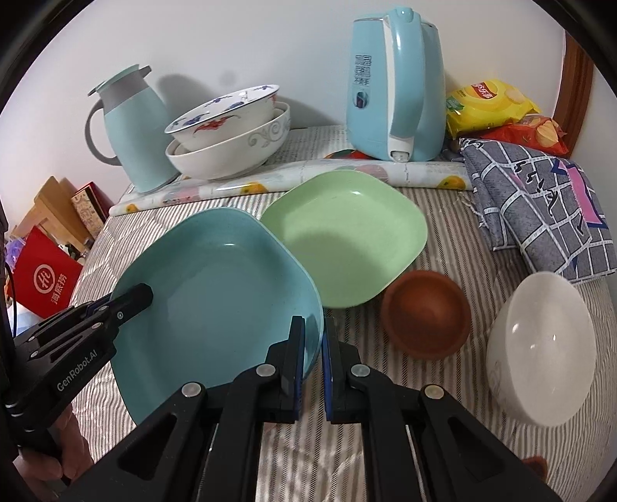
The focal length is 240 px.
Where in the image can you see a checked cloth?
[541, 216]

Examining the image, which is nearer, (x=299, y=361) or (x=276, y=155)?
(x=299, y=361)

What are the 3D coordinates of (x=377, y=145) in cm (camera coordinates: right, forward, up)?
(8.9, 28.2, 13.8)

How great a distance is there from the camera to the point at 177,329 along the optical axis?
0.496ft

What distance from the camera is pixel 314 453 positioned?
0.432 feet

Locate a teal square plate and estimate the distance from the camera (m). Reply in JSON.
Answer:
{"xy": [219, 286], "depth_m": 0.161}

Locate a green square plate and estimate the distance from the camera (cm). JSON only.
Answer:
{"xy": [347, 236], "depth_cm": 24.3}

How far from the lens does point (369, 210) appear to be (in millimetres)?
258

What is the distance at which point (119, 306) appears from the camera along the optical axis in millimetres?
121

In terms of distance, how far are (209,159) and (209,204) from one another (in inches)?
2.83

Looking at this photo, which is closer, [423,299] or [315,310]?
[315,310]

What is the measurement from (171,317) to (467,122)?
0.428 meters

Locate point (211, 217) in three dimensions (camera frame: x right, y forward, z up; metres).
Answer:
(-0.071, 0.164, 0.025)

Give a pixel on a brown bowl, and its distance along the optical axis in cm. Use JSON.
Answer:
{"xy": [426, 313], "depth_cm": 17.7}

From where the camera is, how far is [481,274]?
0.192 metres

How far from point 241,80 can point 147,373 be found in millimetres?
452

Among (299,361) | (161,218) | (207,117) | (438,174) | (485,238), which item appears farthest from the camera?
(207,117)

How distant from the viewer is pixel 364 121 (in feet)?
0.888

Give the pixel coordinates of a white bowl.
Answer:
(541, 348)

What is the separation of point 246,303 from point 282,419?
3.84 inches

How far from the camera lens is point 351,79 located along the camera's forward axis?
24.9 cm

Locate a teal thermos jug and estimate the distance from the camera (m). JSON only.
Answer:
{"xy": [133, 127], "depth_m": 0.277}

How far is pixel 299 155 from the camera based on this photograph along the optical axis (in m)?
0.348
